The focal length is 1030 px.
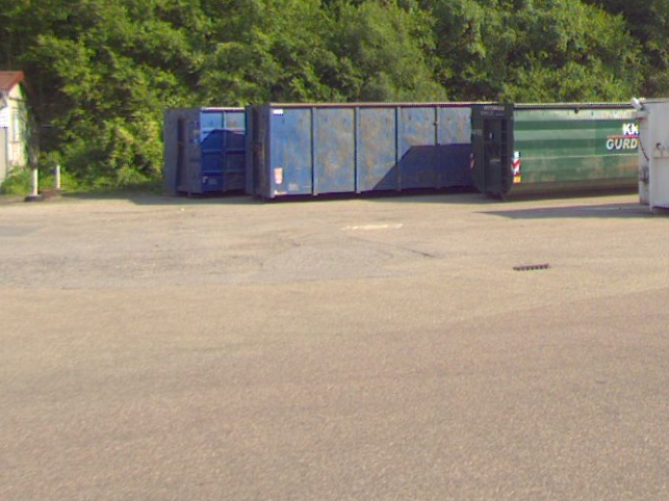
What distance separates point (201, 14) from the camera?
131ft

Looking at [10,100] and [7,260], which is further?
[10,100]

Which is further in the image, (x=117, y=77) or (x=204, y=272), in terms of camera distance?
(x=117, y=77)

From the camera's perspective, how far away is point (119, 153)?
116 feet

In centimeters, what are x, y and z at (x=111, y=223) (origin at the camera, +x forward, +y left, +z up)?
(2512, 495, 66)

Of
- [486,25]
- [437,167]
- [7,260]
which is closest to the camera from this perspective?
[7,260]

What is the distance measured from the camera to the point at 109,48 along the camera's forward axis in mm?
37214

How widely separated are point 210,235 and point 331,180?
7.63m

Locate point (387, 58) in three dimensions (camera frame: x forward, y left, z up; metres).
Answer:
(36.89, -1.90, 6.59)

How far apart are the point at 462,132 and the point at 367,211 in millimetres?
5863

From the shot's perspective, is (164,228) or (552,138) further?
(552,138)

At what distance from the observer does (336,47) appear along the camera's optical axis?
122 feet

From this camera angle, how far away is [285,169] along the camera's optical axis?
28.7m

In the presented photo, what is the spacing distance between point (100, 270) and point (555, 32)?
26583 mm

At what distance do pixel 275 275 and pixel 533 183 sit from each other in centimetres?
1360

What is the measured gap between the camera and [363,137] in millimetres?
29279

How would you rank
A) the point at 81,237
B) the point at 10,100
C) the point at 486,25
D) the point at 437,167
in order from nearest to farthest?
the point at 81,237 → the point at 437,167 → the point at 10,100 → the point at 486,25

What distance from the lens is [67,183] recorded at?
36.0m

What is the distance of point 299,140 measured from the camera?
94.1 feet

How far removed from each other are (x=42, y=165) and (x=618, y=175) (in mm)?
19394

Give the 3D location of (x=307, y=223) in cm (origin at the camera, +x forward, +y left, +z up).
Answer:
(2348, 54, 58)

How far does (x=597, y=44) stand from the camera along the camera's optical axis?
1708 inches

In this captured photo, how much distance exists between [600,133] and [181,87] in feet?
53.8
